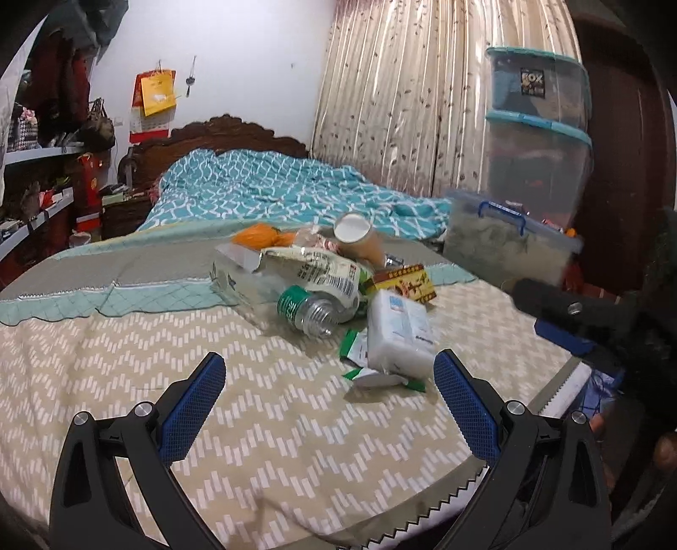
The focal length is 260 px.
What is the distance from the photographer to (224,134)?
1.887m

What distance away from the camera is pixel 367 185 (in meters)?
1.439

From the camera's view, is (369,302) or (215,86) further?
(215,86)

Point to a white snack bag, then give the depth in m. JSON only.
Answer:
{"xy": [313, 267], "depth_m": 0.288}

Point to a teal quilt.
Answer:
(275,186)

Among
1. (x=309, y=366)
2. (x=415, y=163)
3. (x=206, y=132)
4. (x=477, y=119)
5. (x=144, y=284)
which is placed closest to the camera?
(x=309, y=366)

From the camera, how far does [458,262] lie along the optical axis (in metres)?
0.778

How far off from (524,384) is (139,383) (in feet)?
1.386

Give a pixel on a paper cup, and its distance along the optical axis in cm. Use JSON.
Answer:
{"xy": [358, 237], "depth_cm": 34.0}

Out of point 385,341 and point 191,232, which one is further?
point 191,232

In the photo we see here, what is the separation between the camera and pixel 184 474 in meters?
0.124

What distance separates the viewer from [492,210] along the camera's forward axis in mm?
604

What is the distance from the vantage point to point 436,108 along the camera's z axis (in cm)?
125.6

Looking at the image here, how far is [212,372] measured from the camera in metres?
0.097

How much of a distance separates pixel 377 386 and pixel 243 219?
60.7 centimetres

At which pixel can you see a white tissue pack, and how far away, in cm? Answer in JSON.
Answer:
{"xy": [398, 334], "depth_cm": 22.9}

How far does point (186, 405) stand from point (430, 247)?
2.923ft

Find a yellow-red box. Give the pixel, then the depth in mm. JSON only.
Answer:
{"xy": [406, 281], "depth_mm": 357}

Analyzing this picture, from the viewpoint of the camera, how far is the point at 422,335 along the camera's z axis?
240mm

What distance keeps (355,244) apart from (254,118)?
2363 millimetres

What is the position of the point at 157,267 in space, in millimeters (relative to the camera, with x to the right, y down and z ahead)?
(-313, -32, 392)

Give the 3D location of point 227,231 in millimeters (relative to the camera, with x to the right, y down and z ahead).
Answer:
(-257, -132, 596)

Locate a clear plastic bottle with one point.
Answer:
(313, 311)
